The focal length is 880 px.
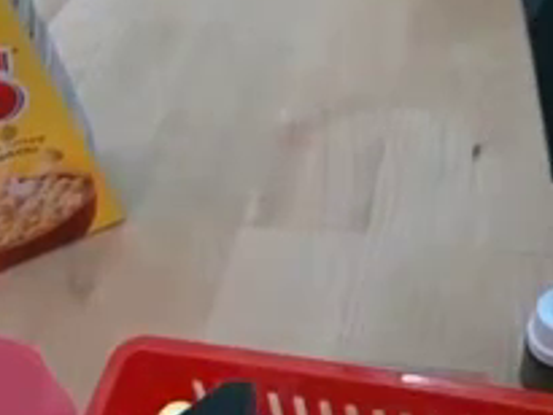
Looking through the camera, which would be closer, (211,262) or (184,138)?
(211,262)

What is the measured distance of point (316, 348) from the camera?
280mm

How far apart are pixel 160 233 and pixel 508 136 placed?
13.3 cm

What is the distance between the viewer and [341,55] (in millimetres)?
369

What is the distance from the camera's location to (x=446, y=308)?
11.01 inches

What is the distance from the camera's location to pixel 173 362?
222mm

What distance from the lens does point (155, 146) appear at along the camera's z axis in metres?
0.356

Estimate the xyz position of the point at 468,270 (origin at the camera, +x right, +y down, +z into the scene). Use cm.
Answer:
(6.4, 2.1, 28.7)

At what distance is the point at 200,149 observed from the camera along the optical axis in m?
0.349

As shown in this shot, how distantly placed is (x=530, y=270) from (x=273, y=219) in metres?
0.093

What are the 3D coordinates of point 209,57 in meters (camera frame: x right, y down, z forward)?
(-0.028, -0.064, 0.384)

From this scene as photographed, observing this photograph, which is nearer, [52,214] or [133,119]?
[52,214]

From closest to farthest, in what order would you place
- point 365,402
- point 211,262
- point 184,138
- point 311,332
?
1. point 365,402
2. point 311,332
3. point 211,262
4. point 184,138

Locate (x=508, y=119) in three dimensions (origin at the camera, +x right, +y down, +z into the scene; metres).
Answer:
(0.088, -0.033, 0.327)

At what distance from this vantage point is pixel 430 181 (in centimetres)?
31.5

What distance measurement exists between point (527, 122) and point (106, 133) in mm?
169

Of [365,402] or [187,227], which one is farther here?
[187,227]

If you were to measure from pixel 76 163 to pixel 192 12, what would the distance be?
0.131 meters

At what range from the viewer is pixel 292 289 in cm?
29.7

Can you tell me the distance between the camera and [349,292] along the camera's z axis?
0.291 m

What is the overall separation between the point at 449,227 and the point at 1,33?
15.6 cm

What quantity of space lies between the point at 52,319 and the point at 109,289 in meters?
0.022

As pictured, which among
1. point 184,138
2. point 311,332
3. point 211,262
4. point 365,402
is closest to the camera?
point 365,402
